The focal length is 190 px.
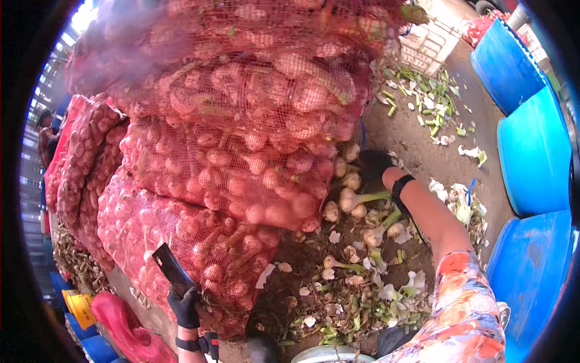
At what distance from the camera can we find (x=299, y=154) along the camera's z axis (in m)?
0.38

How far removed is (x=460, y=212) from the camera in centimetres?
40.8

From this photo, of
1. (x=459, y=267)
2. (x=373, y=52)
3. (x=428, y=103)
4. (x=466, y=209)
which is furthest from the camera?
(x=428, y=103)

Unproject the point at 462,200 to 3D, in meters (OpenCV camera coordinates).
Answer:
(0.507, 0.051, 0.423)

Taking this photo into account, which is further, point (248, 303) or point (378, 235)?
point (378, 235)

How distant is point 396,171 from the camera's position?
17.59 inches

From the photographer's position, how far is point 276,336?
426mm

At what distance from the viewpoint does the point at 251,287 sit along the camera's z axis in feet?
1.24

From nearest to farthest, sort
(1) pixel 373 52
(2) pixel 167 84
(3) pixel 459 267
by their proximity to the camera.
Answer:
(3) pixel 459 267, (2) pixel 167 84, (1) pixel 373 52

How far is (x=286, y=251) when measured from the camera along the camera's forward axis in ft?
1.58

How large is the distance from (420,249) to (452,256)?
0.31 m

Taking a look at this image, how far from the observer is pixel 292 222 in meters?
0.43

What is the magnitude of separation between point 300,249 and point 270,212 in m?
0.15

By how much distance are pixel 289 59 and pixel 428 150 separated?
54.2 cm

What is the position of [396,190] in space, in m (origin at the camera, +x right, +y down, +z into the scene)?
(0.203, 0.014, 0.366)

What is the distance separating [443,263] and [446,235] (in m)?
0.06

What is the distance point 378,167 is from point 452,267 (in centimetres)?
37.0

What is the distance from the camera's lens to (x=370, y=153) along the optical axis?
20.04 inches

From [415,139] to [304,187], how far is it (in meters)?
0.41

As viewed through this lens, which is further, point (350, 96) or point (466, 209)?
point (466, 209)

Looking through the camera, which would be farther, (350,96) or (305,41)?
(350,96)

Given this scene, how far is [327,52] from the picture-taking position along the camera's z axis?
0.544ft

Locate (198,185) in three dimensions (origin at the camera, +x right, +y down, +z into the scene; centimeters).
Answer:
(-23.2, 0.2, 36.8)
